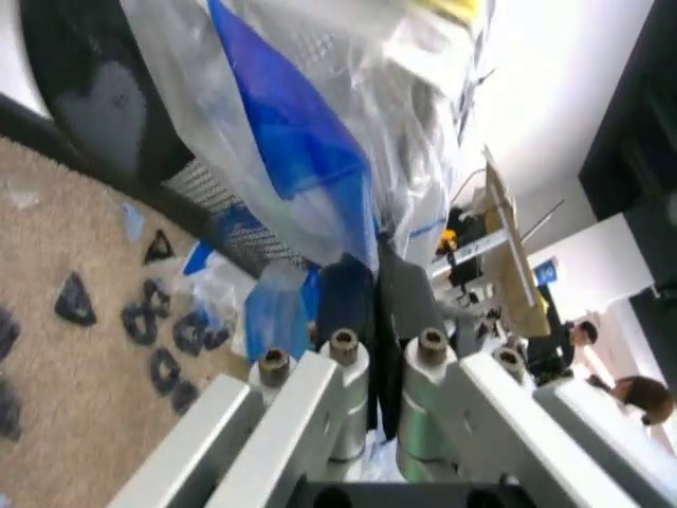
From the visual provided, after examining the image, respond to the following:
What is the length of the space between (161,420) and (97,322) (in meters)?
0.14

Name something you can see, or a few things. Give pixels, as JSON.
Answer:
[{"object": "bag", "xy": [307, 180]}, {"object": "mesh", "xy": [212, 202]}]

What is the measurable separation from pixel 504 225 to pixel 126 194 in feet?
4.68

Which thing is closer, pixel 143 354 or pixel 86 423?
pixel 86 423

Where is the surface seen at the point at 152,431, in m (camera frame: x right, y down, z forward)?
(-0.273, 0.195, 0.505)

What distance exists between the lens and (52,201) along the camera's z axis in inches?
18.24

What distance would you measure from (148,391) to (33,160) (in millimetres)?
284

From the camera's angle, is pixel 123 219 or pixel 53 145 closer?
pixel 53 145

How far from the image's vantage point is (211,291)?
2.004ft

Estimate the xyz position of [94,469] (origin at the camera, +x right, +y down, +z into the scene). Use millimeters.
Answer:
(-301, 199, 422)

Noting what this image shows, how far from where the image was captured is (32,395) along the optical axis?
388 millimetres

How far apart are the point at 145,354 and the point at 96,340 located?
0.241 feet

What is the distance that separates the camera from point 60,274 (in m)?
0.45

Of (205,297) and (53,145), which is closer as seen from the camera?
(53,145)

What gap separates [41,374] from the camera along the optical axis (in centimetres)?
40.1

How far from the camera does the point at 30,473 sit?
36.6 centimetres

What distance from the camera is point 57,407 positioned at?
15.96 inches

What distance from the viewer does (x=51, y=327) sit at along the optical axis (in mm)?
423
